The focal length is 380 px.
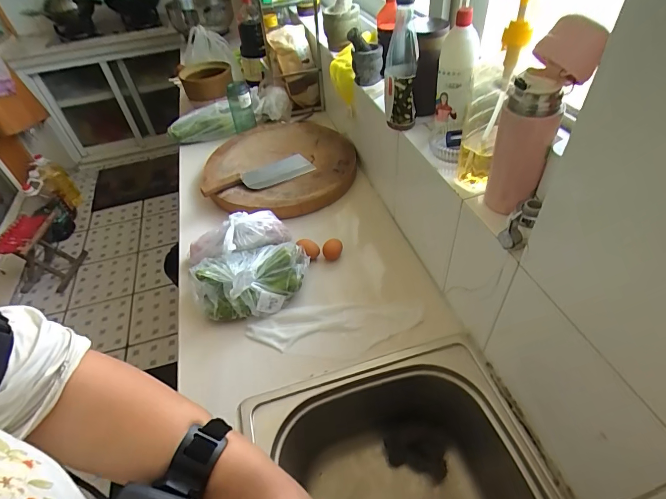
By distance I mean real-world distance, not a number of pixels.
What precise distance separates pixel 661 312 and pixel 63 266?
8.746 ft

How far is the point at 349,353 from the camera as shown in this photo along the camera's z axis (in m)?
0.666

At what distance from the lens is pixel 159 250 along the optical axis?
2.298 m

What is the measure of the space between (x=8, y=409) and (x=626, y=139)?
22.86 inches

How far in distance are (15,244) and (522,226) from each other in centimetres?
240.1

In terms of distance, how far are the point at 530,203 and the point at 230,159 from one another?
85.3 centimetres

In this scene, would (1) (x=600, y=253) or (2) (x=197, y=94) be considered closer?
(1) (x=600, y=253)

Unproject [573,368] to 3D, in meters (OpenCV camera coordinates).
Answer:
(0.359, 0.178, 0.562)

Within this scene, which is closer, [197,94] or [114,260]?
[197,94]

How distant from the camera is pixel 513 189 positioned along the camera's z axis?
0.531 meters

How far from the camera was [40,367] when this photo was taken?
0.967ft

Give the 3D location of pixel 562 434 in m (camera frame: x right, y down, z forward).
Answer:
(0.371, 0.299, 0.608)

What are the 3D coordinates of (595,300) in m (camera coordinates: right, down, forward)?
(0.346, 0.068, 0.496)

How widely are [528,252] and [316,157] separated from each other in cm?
74.9

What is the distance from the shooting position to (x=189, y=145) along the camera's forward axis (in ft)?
4.569

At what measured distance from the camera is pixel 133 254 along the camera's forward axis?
2287mm

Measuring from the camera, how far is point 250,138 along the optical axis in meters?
1.269

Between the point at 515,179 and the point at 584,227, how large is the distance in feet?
0.367

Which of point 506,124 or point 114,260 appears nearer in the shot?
point 506,124

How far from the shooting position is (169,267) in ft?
5.314

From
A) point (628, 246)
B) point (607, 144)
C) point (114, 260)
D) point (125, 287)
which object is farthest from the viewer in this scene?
point (114, 260)

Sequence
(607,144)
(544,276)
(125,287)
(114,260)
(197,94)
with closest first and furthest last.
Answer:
(607,144)
(544,276)
(197,94)
(125,287)
(114,260)

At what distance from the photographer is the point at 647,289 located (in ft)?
1.519
